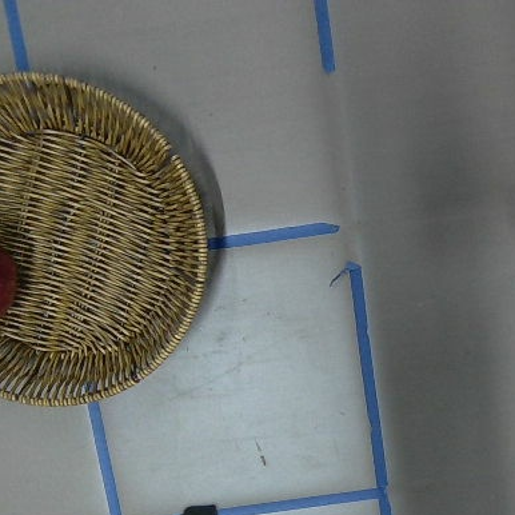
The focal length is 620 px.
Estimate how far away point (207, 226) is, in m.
0.51
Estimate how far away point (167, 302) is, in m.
0.50
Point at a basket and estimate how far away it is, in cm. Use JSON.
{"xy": [36, 160], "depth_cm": 48.8}
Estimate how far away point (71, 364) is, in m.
0.51
